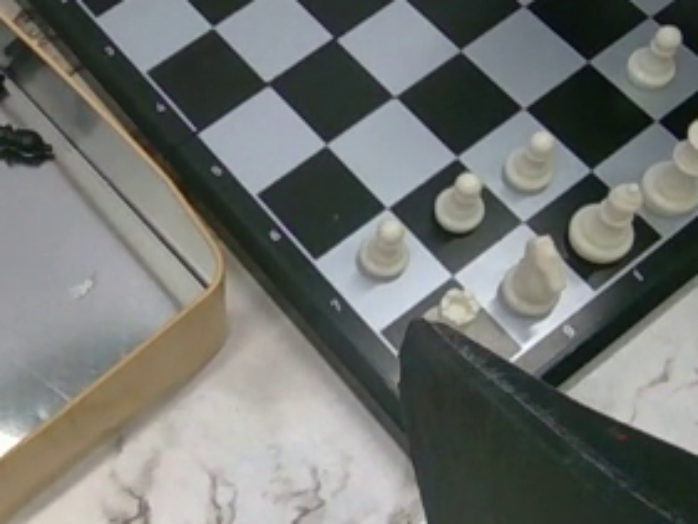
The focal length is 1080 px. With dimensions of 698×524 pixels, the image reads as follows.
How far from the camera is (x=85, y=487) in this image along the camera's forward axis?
0.34 m

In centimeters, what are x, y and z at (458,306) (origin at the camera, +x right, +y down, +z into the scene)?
(3.1, 1.3, 33.8)

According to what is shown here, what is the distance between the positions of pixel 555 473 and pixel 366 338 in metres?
0.25

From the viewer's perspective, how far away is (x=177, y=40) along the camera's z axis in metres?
0.40

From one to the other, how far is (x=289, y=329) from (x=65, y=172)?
100 millimetres

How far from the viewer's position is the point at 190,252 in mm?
363

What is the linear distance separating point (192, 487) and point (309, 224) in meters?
0.10

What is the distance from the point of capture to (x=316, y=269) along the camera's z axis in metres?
0.36

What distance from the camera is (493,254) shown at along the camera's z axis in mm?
371

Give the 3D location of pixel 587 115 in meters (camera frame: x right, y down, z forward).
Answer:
(0.080, -0.051, 0.396)

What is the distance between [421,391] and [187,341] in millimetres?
199

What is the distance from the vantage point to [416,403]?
0.15 metres

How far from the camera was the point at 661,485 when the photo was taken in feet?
0.31

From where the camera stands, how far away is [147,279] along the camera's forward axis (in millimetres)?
368

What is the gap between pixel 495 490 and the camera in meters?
0.12

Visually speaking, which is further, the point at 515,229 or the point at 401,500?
the point at 515,229

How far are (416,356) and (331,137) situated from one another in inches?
9.51

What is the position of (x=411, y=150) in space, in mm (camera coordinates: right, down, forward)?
(20, -39, 384)

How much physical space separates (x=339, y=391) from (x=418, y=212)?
0.07 metres
